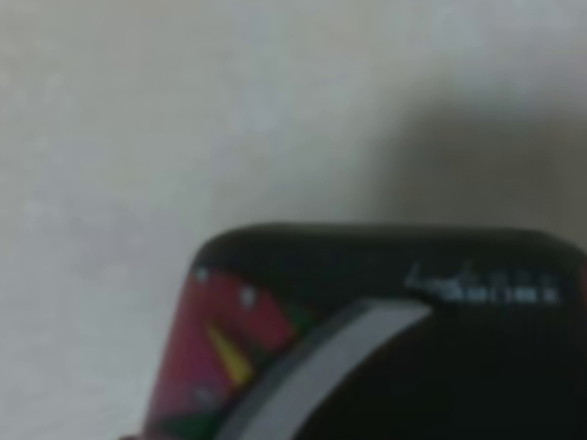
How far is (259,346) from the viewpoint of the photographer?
0.327 ft

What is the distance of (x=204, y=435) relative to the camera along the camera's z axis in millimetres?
93

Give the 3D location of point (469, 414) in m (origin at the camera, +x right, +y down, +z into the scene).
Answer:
(0.014, 0.016, 0.093)

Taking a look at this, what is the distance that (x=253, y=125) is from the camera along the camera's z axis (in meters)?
0.153

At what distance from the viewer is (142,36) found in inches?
5.95

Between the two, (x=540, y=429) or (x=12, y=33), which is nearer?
(x=540, y=429)

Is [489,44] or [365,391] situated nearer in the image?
[365,391]

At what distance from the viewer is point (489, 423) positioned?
3.63 inches

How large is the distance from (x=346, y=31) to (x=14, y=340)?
0.211 ft

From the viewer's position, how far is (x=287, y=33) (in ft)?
0.490

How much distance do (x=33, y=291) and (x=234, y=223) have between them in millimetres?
30

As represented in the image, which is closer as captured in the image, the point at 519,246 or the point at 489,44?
the point at 519,246

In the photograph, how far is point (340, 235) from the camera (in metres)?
0.111

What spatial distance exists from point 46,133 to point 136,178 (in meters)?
0.013

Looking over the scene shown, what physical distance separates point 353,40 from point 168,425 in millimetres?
70

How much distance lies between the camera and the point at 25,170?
0.517ft

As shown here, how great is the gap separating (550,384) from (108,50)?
8.1 centimetres

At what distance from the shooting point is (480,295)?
0.104 metres

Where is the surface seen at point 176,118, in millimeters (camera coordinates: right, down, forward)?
(-16, -14, 154)

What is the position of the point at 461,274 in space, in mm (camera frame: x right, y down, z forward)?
(16, 5, 106)
